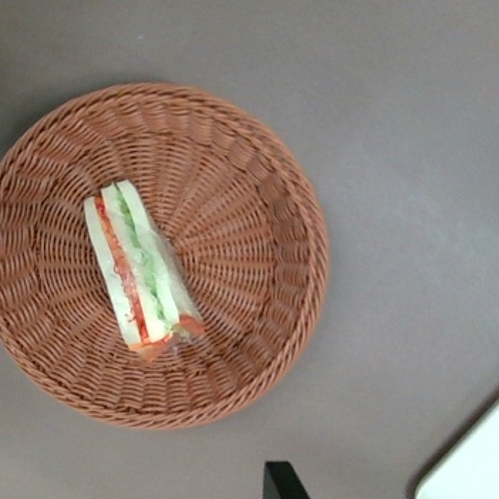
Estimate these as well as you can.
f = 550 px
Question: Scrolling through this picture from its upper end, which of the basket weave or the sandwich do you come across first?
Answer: the basket weave

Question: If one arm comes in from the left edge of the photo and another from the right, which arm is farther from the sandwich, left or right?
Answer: right

